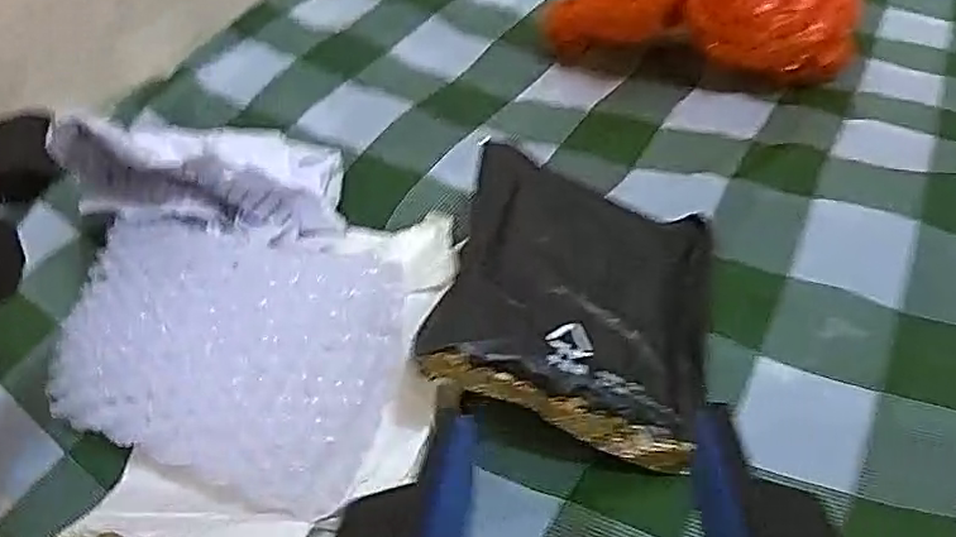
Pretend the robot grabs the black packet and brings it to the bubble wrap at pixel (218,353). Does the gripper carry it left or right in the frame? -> left
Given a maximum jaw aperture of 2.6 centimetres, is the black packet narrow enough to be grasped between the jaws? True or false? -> False
